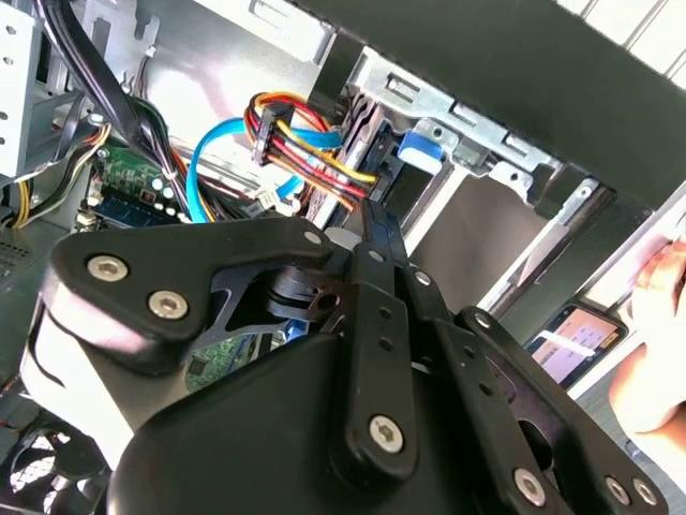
Tell me the distance from the viewpoint to the spot at (474, 76).
5.2 inches

depth of the spot at (333, 202)
7.2 inches

Find a phone and give the pixel.
(573, 334)

